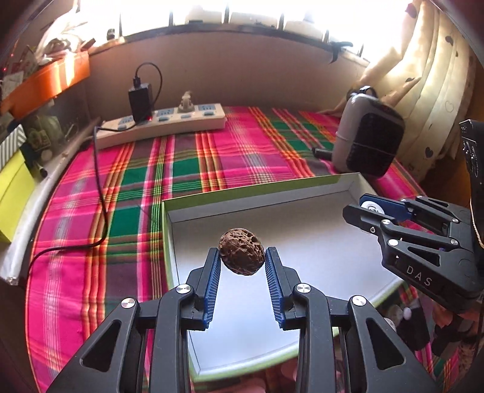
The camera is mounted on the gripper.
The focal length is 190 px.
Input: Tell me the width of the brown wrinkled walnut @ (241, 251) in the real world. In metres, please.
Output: The brown wrinkled walnut @ (241, 251): about 0.030 metres.
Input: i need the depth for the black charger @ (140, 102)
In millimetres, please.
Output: Maybe 251 millimetres.
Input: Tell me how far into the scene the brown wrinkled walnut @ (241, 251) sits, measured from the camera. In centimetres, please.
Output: Looks like 10.0 centimetres.
